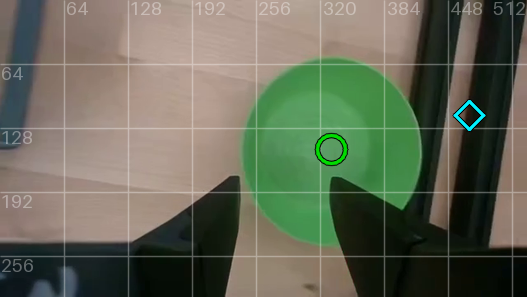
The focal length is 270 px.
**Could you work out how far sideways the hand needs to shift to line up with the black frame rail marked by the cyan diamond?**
Right 6.6in.

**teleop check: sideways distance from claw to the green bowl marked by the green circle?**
Right 1.7in.

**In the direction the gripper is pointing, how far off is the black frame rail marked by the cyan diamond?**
5.1in.

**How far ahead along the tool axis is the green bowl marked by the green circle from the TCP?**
4.1in.

